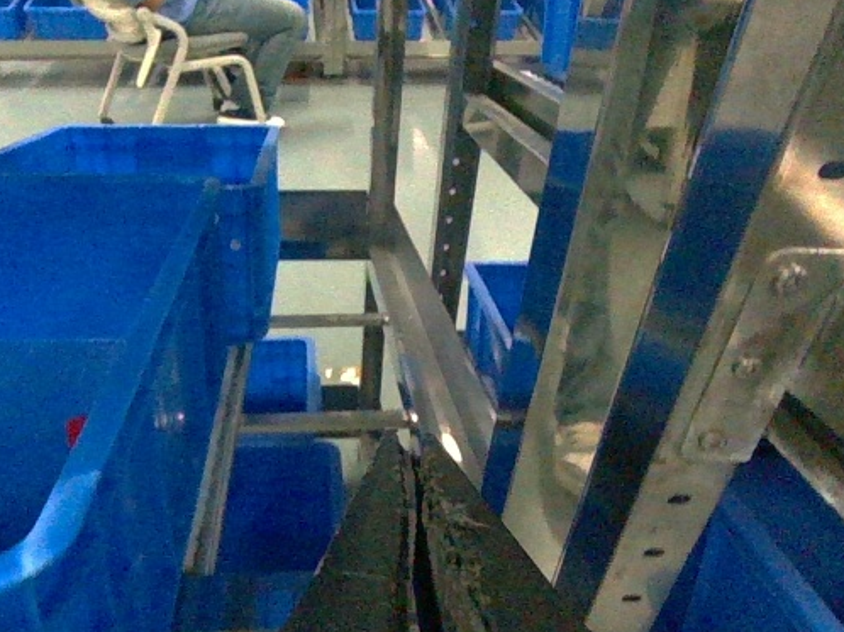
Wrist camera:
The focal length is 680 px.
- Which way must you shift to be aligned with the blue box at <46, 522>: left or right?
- left
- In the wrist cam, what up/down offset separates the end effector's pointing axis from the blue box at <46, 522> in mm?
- down 104 millimetres
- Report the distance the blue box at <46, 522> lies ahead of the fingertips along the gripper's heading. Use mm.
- roughly 79 millimetres
